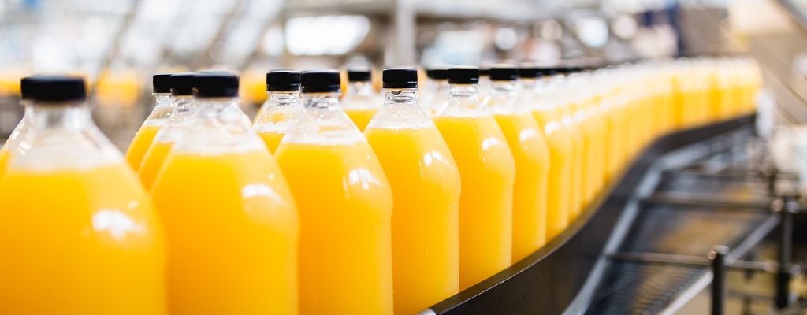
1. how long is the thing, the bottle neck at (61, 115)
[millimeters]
40
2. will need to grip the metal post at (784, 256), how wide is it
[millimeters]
19
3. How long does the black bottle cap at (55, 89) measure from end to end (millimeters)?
42
